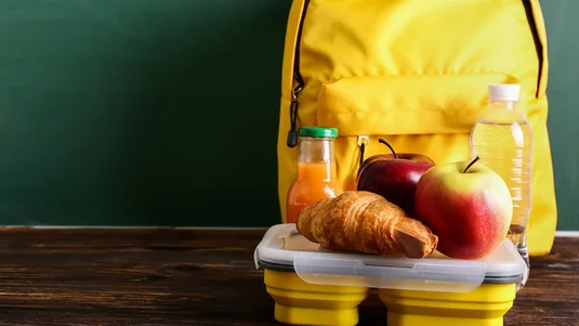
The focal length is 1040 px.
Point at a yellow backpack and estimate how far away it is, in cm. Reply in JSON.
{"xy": [413, 60], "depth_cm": 110.4}
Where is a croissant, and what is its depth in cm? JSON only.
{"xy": [365, 226], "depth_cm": 82.0}
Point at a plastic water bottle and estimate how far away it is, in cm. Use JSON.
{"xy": [509, 154], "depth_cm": 111.8}
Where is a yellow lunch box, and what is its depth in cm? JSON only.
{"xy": [395, 282], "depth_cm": 83.1}
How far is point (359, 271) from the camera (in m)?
0.833
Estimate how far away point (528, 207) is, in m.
1.107
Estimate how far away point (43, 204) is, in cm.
132.2
